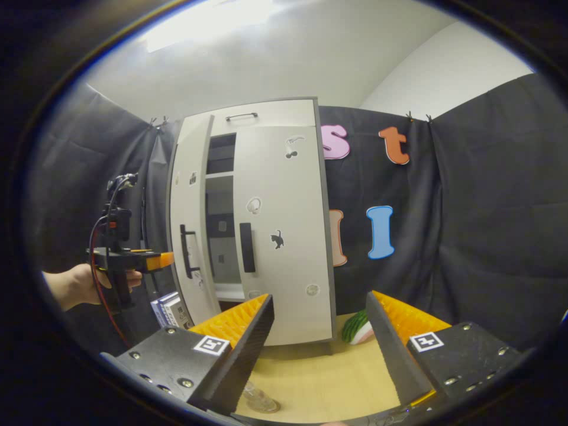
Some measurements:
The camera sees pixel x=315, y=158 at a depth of 54.2 cm.
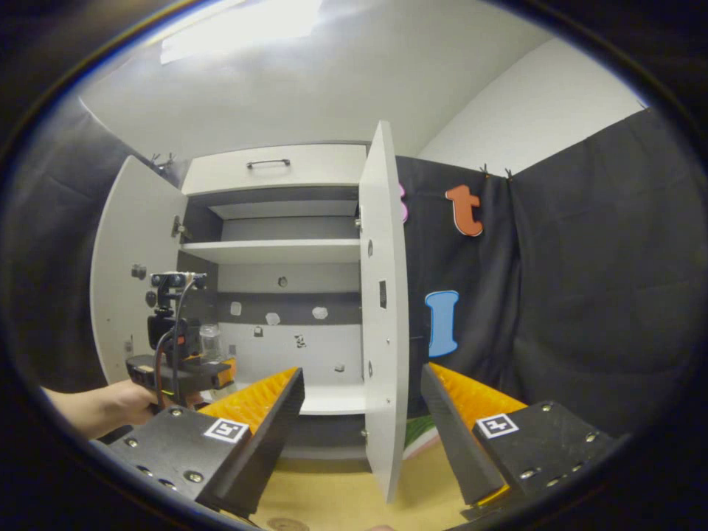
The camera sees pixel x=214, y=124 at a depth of 159.0 cm.
